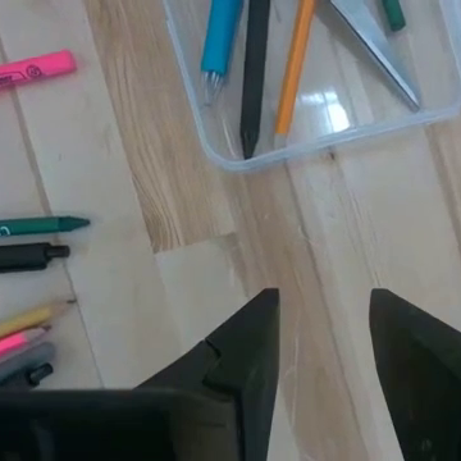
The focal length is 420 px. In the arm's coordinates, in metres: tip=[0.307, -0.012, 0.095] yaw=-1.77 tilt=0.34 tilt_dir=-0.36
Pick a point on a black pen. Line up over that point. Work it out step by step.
Black pen: at (13, 258)
Where the gripper would land: (296, 265)
Gap right in the picture ≈ -0.140 m
Gap up in the picture ≈ 0.005 m
Picture right, in the arm's axes = (cos(yaw), sin(yaw)) = (cos(-1.77), sin(-1.77)) = (-0.198, -0.980)
Picture up, in the arm's axes = (-sin(yaw), cos(yaw)) = (0.980, -0.198)
Move = gap right × picture right + gap up × picture up = -0.140 × (-0.198, -0.980) + 0.005 × (0.980, -0.198) = (0.033, 0.136) m
Goal = tip + move = (0.307, -0.012) + (0.033, 0.136) = (0.340, 0.124) m
Distance to move = √(0.033² + 0.136²) = 0.140 m
Already lined up (within 0.02 m)? 0.140 ≥ 0.02, so no
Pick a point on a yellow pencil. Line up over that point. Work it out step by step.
Yellow pencil: at (36, 315)
Where the gripper would land: (296, 265)
Gap right in the picture ≈ -0.132 m
Gap up in the picture ≈ -0.024 m
Picture right, in the arm's axes = (cos(yaw), sin(yaw)) = (cos(-1.77), sin(-1.77)) = (-0.198, -0.980)
Picture up, in the arm's axes = (-sin(yaw), cos(yaw)) = (0.980, -0.198)
Move = gap right × picture right + gap up × picture up = -0.132 × (-0.198, -0.980) + (-0.024) × (0.980, -0.198) = (0.003, 0.134) m
Goal = tip + move = (0.307, -0.012) + (0.003, 0.134) = (0.310, 0.122) m
Distance to move = √(0.003² + 0.134²) = 0.134 m
Already lined up (within 0.02 m)? 0.134 ≥ 0.02, so no
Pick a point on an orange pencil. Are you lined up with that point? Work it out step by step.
Orange pencil: at (301, 36)
Where the gripper would land: (296, 265)
Gap right in the picture ≈ 0.003 m
Gap up in the picture ≈ 0.118 m
Picture right, in the arm's axes = (cos(yaw), sin(yaw)) = (cos(-1.77), sin(-1.77)) = (-0.198, -0.980)
Picture up, in the arm's axes = (-sin(yaw), cos(yaw)) = (0.980, -0.198)
Move = gap right × picture right + gap up × picture up = 0.003 × (-0.198, -0.980) + 0.118 × (0.980, -0.198) = (0.115, -0.026) m
Goal = tip + move = (0.307, -0.012) + (0.115, -0.026) = (0.422, -0.038) m
Distance to move = √(0.115² + (-0.026)²) = 0.118 m
Lined up (within 0.02 m)? 0.118 ≥ 0.02, so no
